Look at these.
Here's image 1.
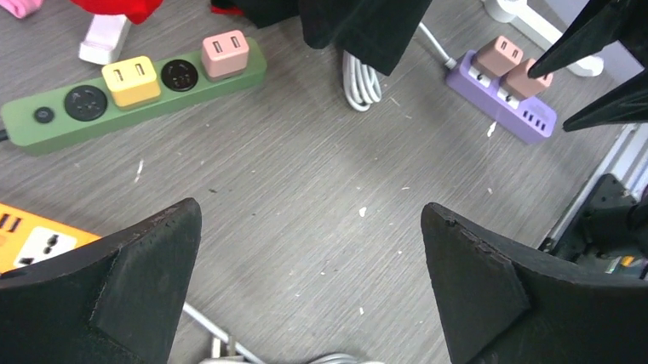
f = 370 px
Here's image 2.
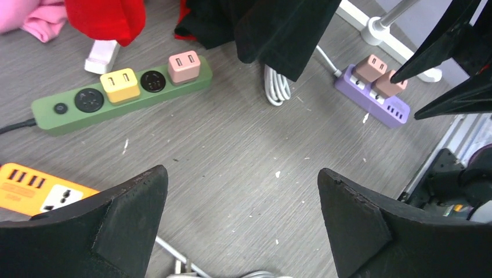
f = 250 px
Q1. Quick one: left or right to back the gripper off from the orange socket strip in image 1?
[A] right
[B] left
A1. [A]

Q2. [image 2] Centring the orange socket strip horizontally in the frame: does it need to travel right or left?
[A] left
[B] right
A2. [B]

